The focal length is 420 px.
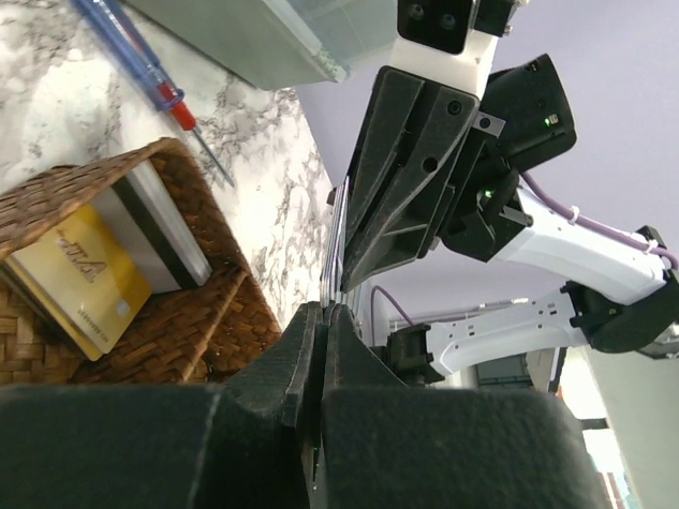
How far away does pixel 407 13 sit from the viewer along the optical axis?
22.2 cm

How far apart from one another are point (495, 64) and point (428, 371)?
17.82 inches

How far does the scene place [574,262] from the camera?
1.297 feet

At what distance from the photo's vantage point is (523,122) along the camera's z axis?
293mm

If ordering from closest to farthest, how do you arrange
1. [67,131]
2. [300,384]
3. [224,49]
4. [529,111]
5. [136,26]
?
1. [300,384]
2. [67,131]
3. [529,111]
4. [136,26]
5. [224,49]

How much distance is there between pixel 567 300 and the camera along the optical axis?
1.629 ft

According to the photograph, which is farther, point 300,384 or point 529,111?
point 529,111

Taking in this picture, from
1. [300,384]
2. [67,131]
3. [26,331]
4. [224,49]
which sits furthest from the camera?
[224,49]

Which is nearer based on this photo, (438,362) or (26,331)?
(26,331)

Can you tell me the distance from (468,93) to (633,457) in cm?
284.7

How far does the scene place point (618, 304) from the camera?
1.448 feet

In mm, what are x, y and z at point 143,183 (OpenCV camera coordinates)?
(-106, -38, 227)

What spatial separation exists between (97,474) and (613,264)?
45.9 cm

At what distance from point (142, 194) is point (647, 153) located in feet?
2.50

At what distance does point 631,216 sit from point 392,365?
52.7cm

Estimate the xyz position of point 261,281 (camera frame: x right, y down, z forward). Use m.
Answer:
(-0.084, 0.029, 0.454)

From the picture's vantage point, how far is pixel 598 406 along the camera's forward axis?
8.255 ft

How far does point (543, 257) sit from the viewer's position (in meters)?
0.39

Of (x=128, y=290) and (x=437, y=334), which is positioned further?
(x=437, y=334)

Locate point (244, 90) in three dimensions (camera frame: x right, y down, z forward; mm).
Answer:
(-111, -190, 490)

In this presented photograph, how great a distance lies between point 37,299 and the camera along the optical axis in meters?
0.20

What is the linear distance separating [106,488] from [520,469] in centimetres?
2.9

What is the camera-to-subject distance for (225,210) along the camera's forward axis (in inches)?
16.16
